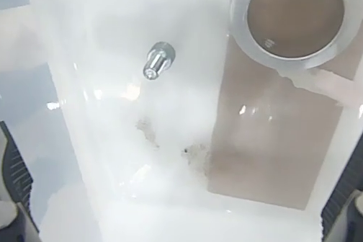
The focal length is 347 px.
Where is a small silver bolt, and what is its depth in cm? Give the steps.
Location: (158, 58)
Opposite edges: (146, 79), (169, 43)
Apparent span = √((169 − 146)² + (79 − 43)²) = 43 px
Physical span ≈ 2.0 cm
Depth = focal length × physical span / apparent span = 347 × 2.0 / 43 = 16.1 cm
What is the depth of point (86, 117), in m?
0.207
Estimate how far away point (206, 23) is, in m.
0.158
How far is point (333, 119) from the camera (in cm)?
17.4
